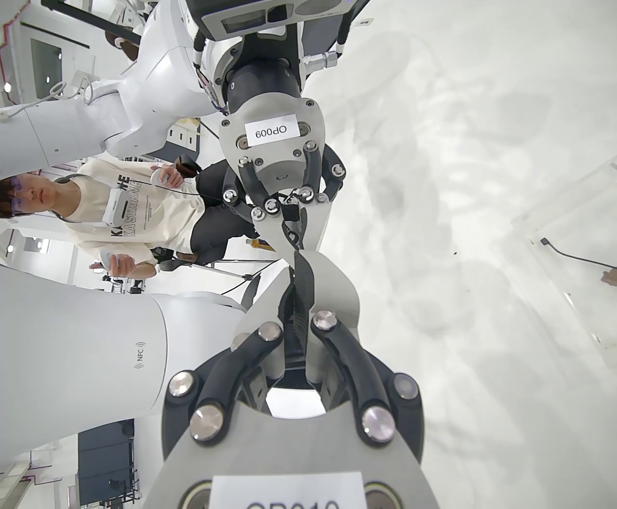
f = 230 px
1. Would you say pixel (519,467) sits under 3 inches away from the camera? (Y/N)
N
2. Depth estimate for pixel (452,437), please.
17.9 centimeters.
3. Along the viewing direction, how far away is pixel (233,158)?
15.1 centimeters, roughly.
